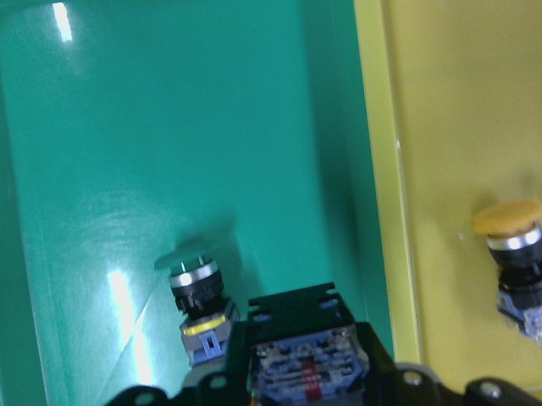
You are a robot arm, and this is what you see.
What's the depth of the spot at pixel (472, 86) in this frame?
Measured from the camera, the spot at pixel (472, 86) is 24.0 centimeters away.
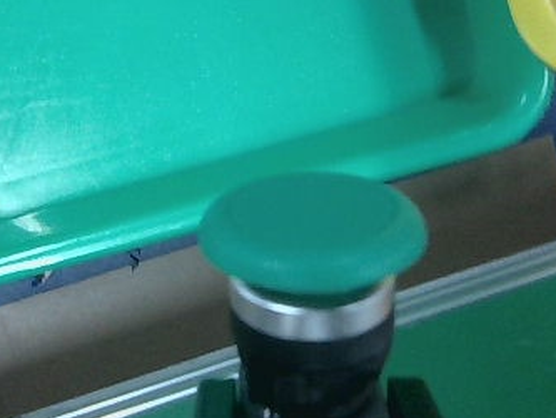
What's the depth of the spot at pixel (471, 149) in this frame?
Measured from the camera, the spot at pixel (471, 149) is 28.4 centimeters away.
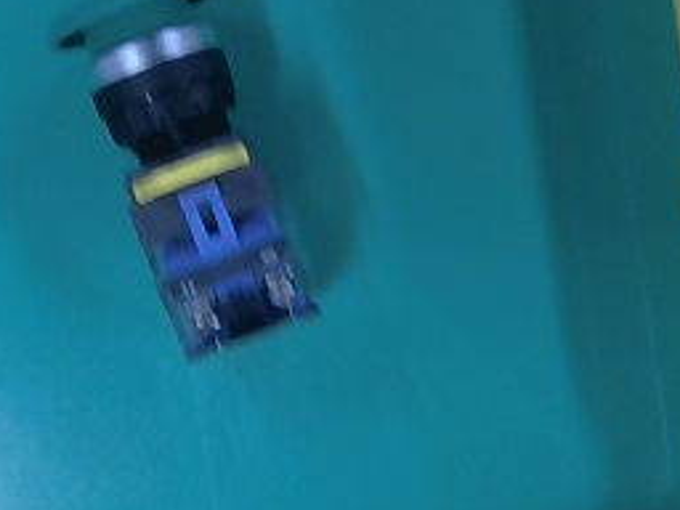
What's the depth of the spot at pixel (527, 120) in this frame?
Measured from the camera, the spot at pixel (527, 120) is 28.0 centimeters away.
